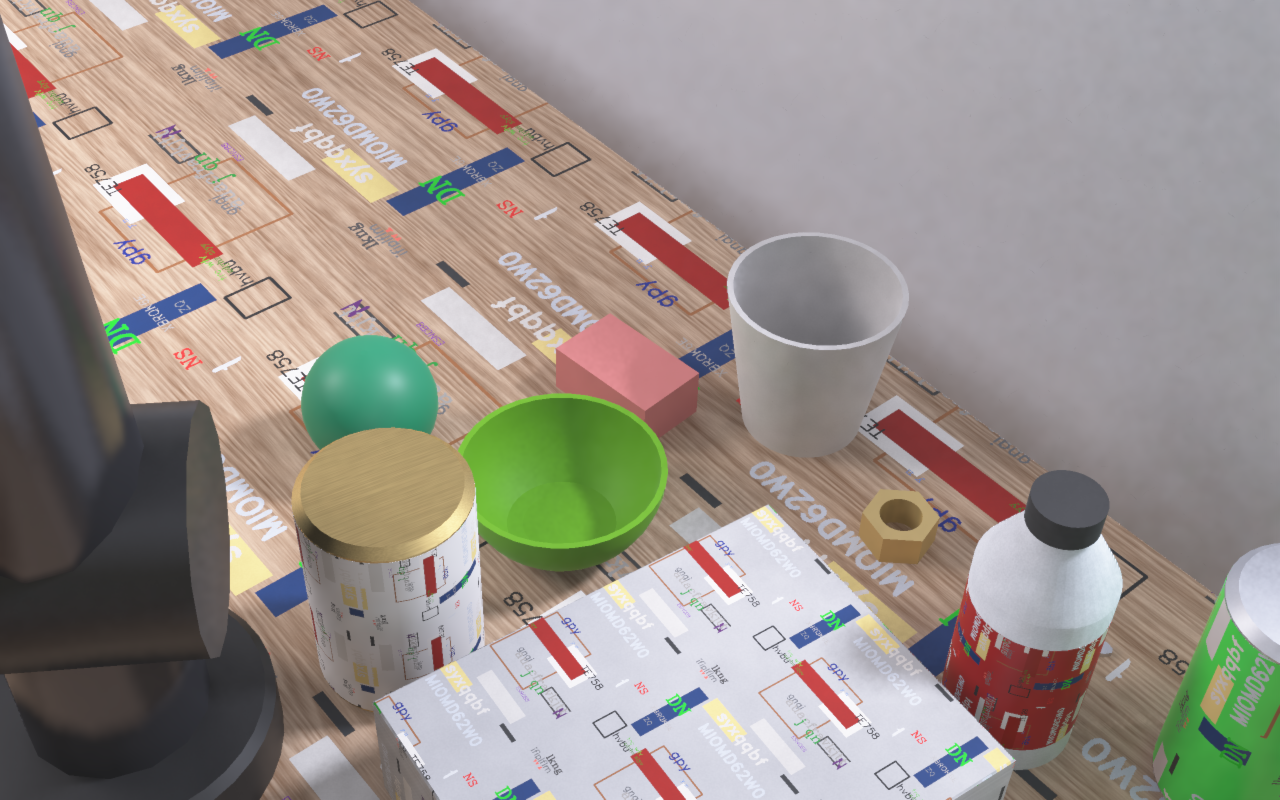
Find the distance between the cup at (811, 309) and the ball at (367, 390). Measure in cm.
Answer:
Around 23.5 centimetres.
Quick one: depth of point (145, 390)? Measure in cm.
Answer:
Around 85.9 centimetres.
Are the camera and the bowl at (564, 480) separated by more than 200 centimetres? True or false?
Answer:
False.
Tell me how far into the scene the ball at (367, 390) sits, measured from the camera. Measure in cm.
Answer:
Around 77.6 centimetres.
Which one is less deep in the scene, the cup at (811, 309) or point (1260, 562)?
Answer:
Point (1260, 562).
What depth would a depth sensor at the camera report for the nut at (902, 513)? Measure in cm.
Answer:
Around 80.1 centimetres.
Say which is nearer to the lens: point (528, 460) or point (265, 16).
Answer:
Point (528, 460).
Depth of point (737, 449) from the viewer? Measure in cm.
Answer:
Around 83.9 centimetres.
